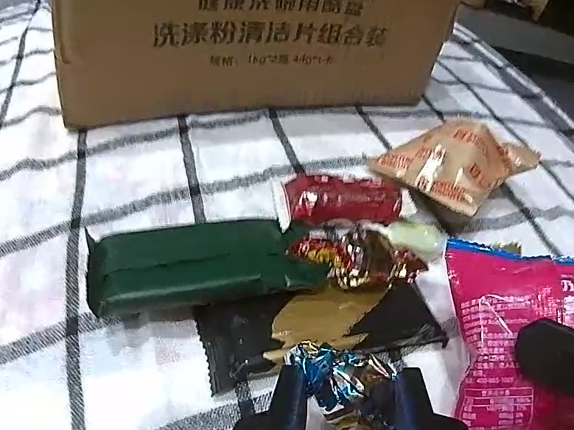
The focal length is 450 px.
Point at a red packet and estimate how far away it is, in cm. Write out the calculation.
Location: (340, 199)
Edges: (286, 198), (402, 202)
Span in pixels = √((402 − 286)² + (202 − 198)²) = 116 px
Actual span ≈ 5.2 cm
Depth = focal length × actual span / span in pixels = 450 × 5.2 / 116 = 20.2 cm
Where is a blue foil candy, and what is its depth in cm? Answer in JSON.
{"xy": [348, 391], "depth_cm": 11.4}
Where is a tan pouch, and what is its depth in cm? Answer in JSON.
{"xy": [452, 166], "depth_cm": 21.4}
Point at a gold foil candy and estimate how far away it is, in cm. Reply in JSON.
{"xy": [363, 254], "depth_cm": 16.1}
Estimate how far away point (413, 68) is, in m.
0.27
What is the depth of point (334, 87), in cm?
26.0
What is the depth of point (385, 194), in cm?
20.3
